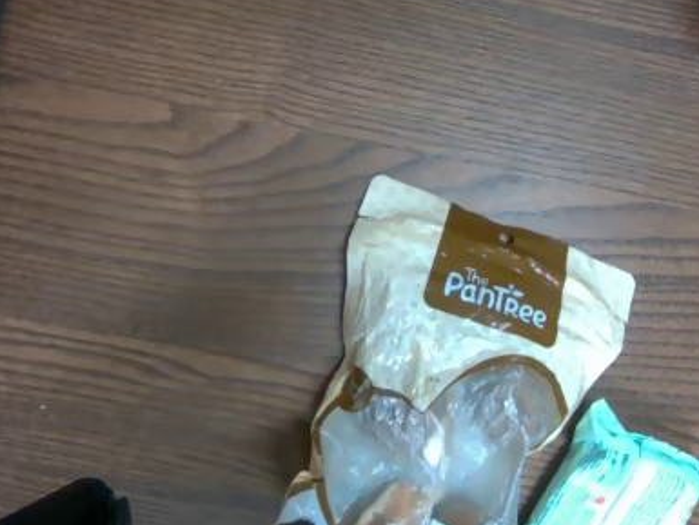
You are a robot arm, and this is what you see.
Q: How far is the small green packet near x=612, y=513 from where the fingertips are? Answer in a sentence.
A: The small green packet near x=612, y=513 is 24.6 centimetres away.
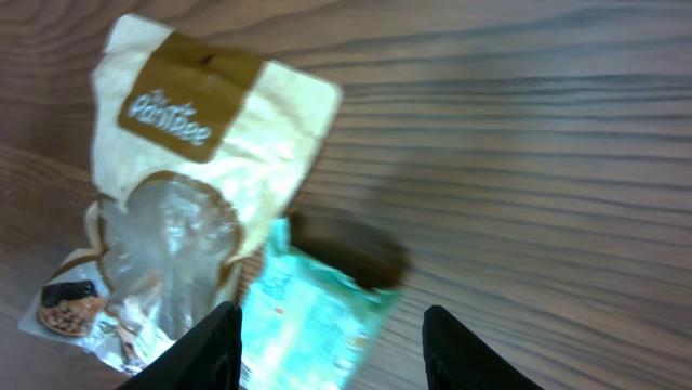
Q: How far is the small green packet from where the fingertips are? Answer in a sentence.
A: The small green packet is 8.7 centimetres away.
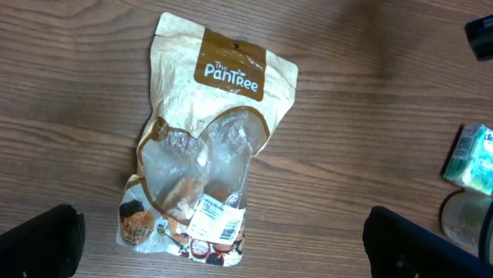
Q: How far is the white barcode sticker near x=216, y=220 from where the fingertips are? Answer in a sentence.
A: The white barcode sticker near x=216, y=220 is 18.1 centimetres away.
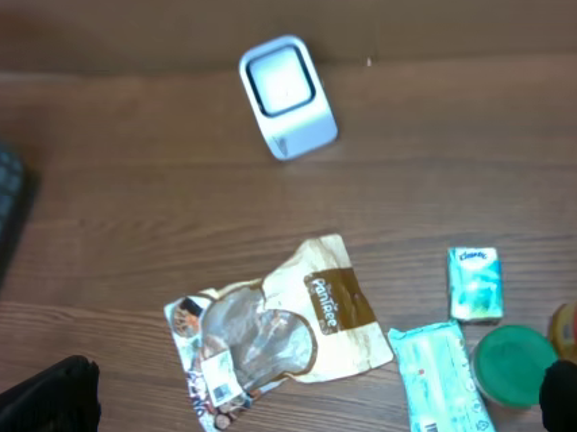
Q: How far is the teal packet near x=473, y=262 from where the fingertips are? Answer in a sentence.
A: The teal packet near x=473, y=262 is 39.0 centimetres away.
